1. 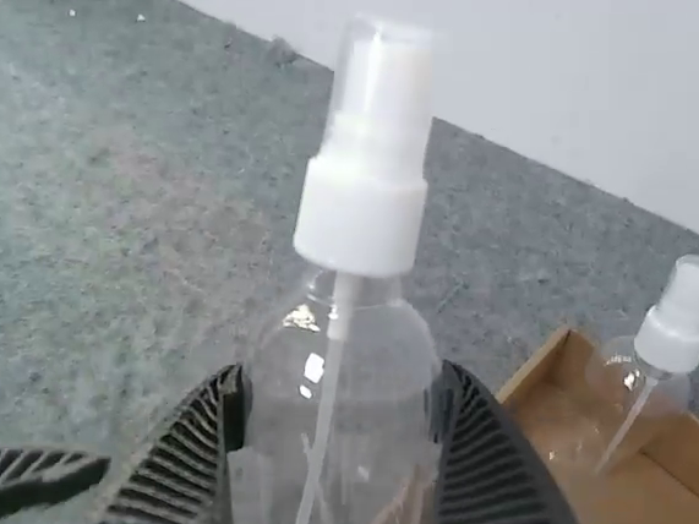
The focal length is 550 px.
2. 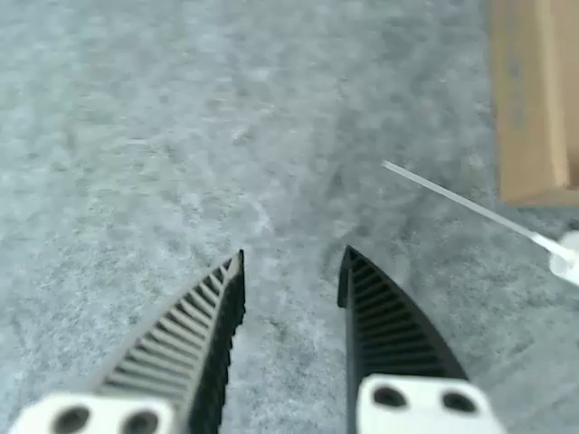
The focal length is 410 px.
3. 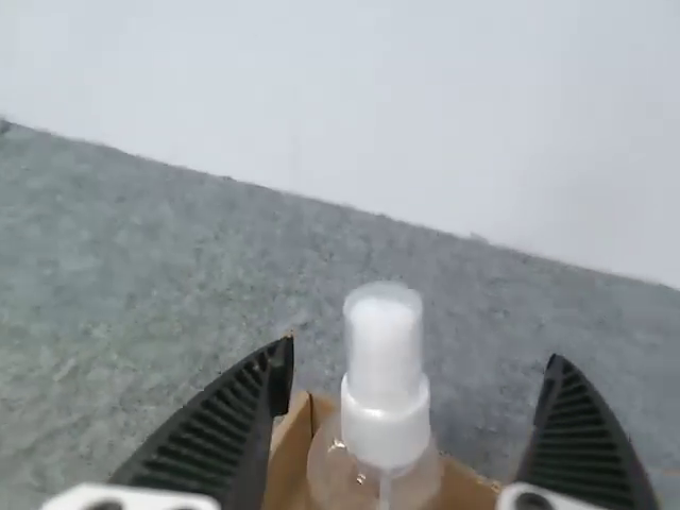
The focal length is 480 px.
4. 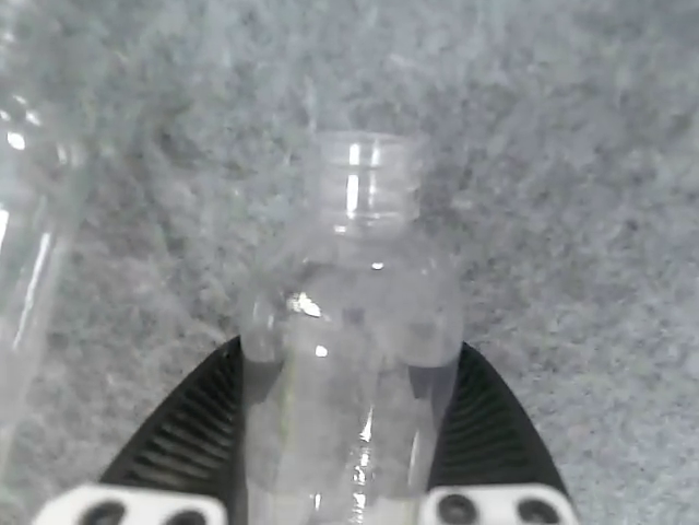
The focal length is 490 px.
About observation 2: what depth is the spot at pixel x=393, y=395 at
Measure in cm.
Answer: Along the camera's viewing axis, the spot at pixel x=393, y=395 is 7.7 cm out.
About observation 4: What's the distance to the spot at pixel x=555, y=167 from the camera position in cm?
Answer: The distance from the camera to the spot at pixel x=555, y=167 is 12.2 cm.
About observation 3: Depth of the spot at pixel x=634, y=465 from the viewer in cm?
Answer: Looking through the camera, the spot at pixel x=634, y=465 is about 8.1 cm away.
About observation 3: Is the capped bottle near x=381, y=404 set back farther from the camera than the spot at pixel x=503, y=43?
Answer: no
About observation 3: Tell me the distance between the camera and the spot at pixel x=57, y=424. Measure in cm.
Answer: The camera sees the spot at pixel x=57, y=424 at a depth of 23.4 cm.
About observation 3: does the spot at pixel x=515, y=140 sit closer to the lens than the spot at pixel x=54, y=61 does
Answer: yes
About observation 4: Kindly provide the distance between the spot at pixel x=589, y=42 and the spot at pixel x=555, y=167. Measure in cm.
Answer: The distance from the spot at pixel x=589, y=42 to the spot at pixel x=555, y=167 is 2.8 cm.
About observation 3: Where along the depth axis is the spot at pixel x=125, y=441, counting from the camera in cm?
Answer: By my estimate, the spot at pixel x=125, y=441 is 23.1 cm from the camera.
